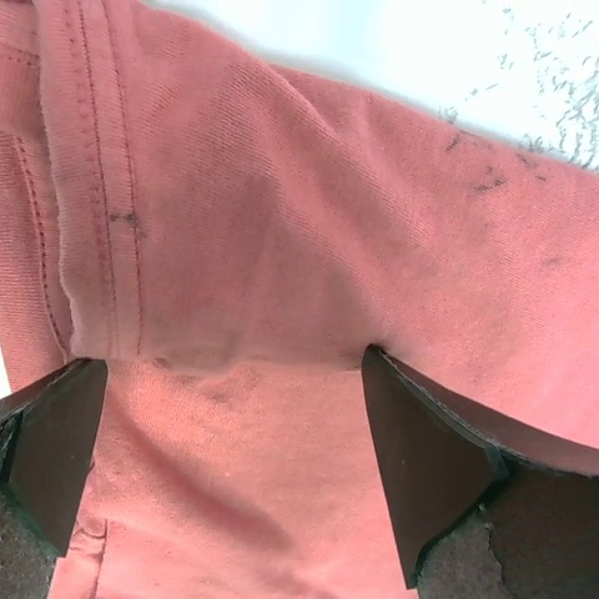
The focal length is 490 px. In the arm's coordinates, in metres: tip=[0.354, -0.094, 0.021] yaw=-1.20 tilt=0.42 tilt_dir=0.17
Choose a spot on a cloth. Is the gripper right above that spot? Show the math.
Cloth: at (200, 215)
Where the gripper would land: (231, 362)
Offset right in the image ~ -0.007 m
Offset up in the image ~ 0.048 m
Image right, in the arm's axes = (cos(yaw), sin(yaw)) = (cos(-1.20), sin(-1.20)) = (0.362, -0.932)
Image up, in the arm's axes = (-sin(yaw), cos(yaw)) = (0.932, 0.362)
Move = offset right * image right + offset up * image up = -0.007 * (0.362, -0.932) + 0.048 * (0.932, 0.362) = (0.042, 0.024) m
New position = tip + move = (0.354, -0.094) + (0.042, 0.024) = (0.396, -0.070) m
Length of the move = sqrt(0.042**2 + 0.024**2) = 0.048 m
Lined up (within 0.02 m)? 0.048 >= 0.02, so no
